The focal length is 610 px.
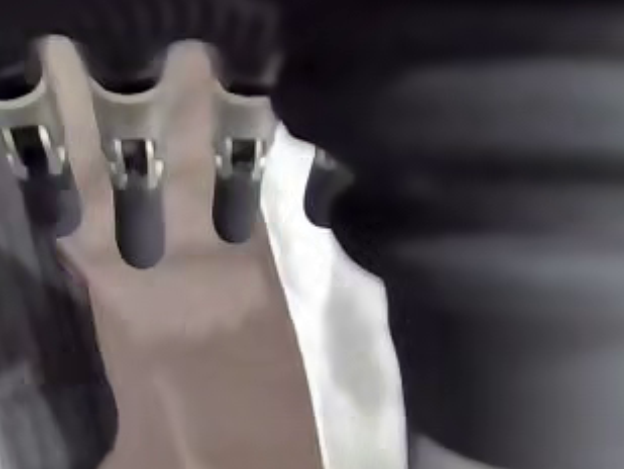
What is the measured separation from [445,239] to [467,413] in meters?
0.02

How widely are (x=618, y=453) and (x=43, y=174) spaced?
0.391 feet

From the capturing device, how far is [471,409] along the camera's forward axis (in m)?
0.07

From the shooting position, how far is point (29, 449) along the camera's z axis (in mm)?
565

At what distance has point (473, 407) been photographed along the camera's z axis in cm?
6.7

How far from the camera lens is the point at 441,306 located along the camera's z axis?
0.07 metres

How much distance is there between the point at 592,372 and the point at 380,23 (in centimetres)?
3.9

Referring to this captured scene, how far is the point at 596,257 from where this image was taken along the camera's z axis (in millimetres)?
59

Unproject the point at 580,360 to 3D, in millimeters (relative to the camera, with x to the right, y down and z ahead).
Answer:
(25, 13, 63)

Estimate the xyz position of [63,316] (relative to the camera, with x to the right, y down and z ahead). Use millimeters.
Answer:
(-257, 82, 598)

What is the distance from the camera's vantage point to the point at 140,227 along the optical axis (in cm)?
15.6

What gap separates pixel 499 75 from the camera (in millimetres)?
56

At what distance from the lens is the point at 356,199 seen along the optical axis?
7.0 cm

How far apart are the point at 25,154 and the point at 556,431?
0.368 ft

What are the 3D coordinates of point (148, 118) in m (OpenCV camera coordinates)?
(-0.033, -0.023, 0.125)

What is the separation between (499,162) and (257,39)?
3.4 cm

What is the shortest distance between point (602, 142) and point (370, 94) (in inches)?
0.77

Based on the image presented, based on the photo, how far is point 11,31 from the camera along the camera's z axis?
0.08 metres
